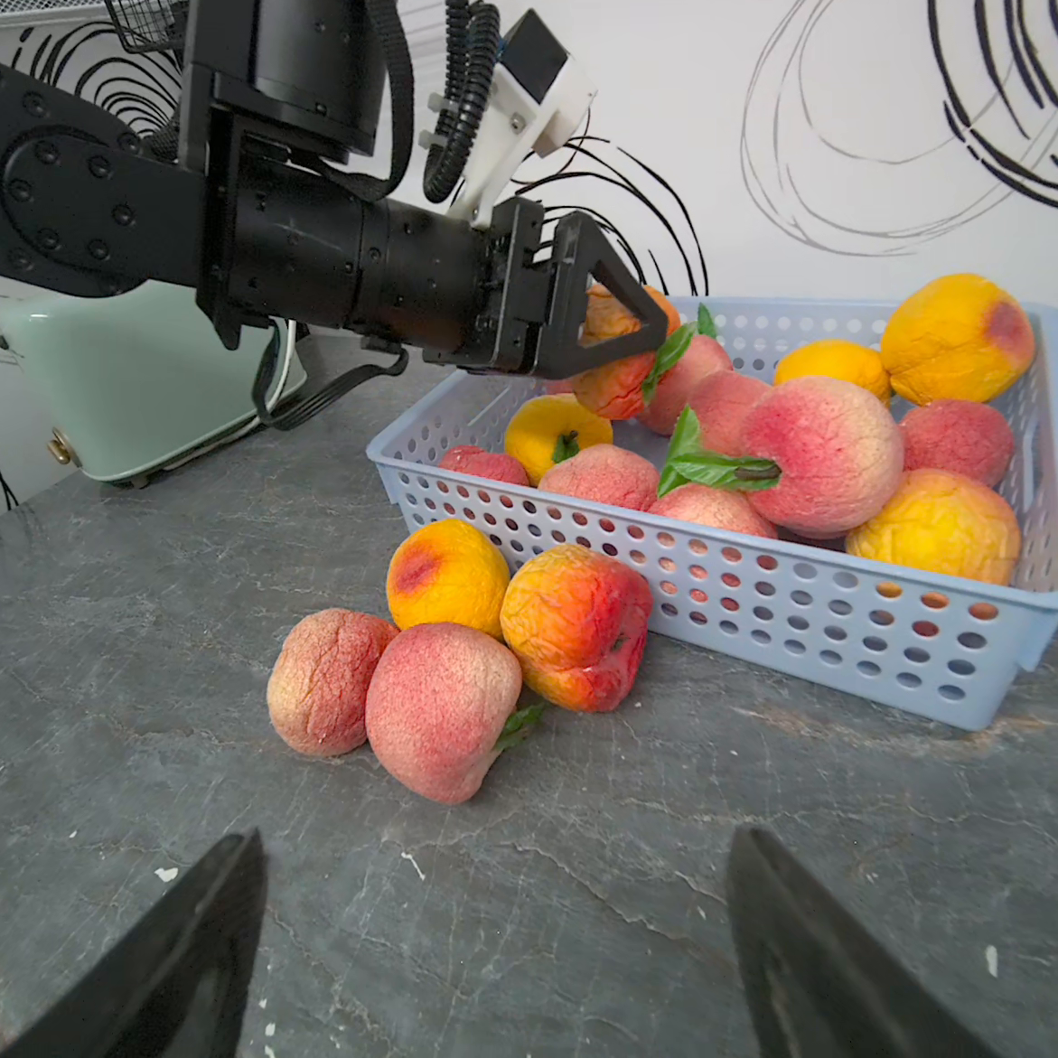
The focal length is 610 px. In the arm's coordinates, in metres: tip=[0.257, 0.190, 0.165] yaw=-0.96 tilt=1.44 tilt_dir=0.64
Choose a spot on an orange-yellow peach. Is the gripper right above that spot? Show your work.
Orange-yellow peach: pixel (577, 603)
Where the gripper would land: below the picture
Gap right in the picture: about 0.015 m
Gap up in the picture: about 0.149 m
Picture right, in the arm's axes = (cos(yaw), sin(yaw)) = (cos(-0.96), sin(-0.96)) = (0.574, -0.819)
Picture up, in the arm's axes = (-sin(yaw), cos(yaw)) = (0.819, 0.574)
Move = gap right * picture right + gap up * picture up = 0.015 * (0.574, -0.819) + 0.149 * (0.819, 0.574) = (0.131, 0.073) m
Goal = tip + move = (0.257, 0.190) + (0.131, 0.073) = (0.388, 0.263) m
Length of the move = sqrt(0.131^2 + 0.073^2) = 0.150 m
Lined up (within 0.02 m)? 0.150 >= 0.02, so no
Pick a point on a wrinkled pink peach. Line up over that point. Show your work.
Wrinkled pink peach: pixel (444, 687)
Where the gripper would land: below the picture
Gap right in the picture: about -0.041 m
Gap up in the picture: about 0.113 m
Picture right, in the arm's axes = (cos(yaw), sin(yaw)) = (cos(-0.96), sin(-0.96)) = (0.574, -0.819)
Picture up, in the arm's axes = (-sin(yaw), cos(yaw)) = (0.819, 0.574)
Move = gap right * picture right + gap up * picture up = -0.041 * (0.574, -0.819) + 0.113 * (0.819, 0.574) = (0.069, 0.098) m
Goal = tip + move = (0.257, 0.190) + (0.069, 0.098) = (0.326, 0.288) m
Length of the move = sqrt(0.069^2 + 0.098^2) = 0.120 m
Lined up already (within 0.02 m)? 0.120 >= 0.02, so no
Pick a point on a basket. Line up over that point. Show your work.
Basket: pixel (908, 638)
Where the gripper would land: below the picture
Gap right in the picture: about 0.144 m
Gap up in the picture: about 0.125 m
Picture right, in the arm's axes = (cos(yaw), sin(yaw)) = (cos(-0.96), sin(-0.96)) = (0.574, -0.819)
Picture up, in the arm's axes = (-sin(yaw), cos(yaw)) = (0.819, 0.574)
Move = gap right * picture right + gap up * picture up = 0.144 * (0.574, -0.819) + 0.125 * (0.819, 0.574) = (0.185, -0.046) m
Goal = tip + move = (0.257, 0.190) + (0.185, -0.046) = (0.442, 0.144) m
Length of the move = sqrt(0.185^2 + (-0.046)^2) = 0.191 m
Lined up already (within 0.02 m)? 0.191 >= 0.02, so no
